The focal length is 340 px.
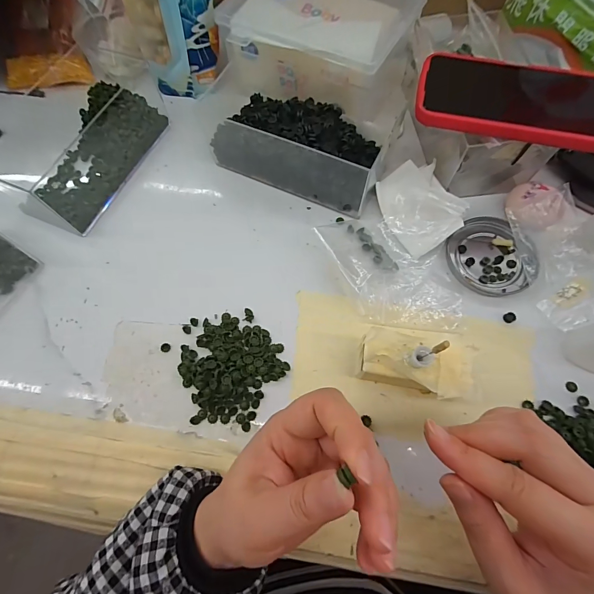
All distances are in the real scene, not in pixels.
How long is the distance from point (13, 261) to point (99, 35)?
0.293 meters

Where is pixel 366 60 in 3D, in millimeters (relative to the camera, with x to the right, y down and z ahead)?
(63, -215, 307)

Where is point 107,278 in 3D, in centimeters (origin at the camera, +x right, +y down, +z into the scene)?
(-18.2, -1.8, 32.4)

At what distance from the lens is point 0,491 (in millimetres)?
256

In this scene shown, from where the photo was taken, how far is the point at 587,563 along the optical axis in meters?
0.146

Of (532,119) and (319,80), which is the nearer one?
(319,80)

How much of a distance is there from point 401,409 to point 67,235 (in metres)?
0.358

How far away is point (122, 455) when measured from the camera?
0.260 m

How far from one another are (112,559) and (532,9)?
60.9 cm

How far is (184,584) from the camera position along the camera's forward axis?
0.631ft

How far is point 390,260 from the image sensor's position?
1.026ft

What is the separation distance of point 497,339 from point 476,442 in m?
0.144

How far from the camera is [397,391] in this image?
0.907 ft

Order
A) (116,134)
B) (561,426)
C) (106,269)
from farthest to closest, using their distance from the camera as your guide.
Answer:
(116,134), (106,269), (561,426)

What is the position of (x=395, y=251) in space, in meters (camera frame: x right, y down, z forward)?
(0.093, -0.043, 0.319)

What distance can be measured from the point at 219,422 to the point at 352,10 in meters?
0.412

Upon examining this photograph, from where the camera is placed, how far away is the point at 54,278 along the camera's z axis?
1.072 feet

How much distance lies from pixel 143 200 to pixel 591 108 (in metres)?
0.550

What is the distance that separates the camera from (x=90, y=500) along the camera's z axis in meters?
0.246

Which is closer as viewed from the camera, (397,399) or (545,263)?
(397,399)

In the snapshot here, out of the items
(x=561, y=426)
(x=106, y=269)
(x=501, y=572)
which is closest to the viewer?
(x=501, y=572)

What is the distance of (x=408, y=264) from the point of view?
1.036ft

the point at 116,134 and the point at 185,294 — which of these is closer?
the point at 185,294
